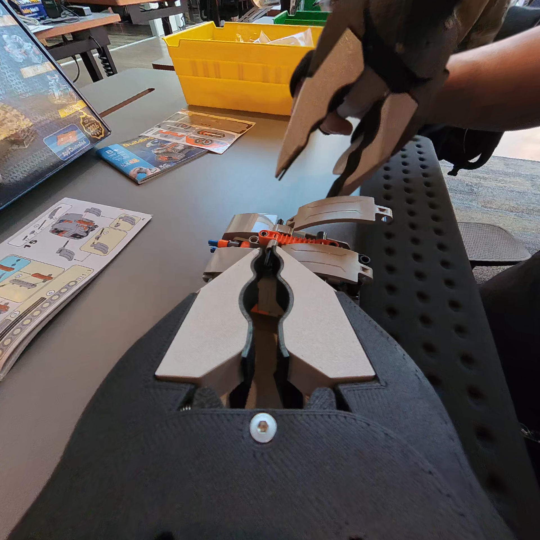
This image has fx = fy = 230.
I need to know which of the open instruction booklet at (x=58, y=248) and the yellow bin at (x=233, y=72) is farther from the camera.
the yellow bin
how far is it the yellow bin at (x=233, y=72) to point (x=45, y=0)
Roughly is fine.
81 inches
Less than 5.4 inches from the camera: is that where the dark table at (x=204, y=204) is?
no
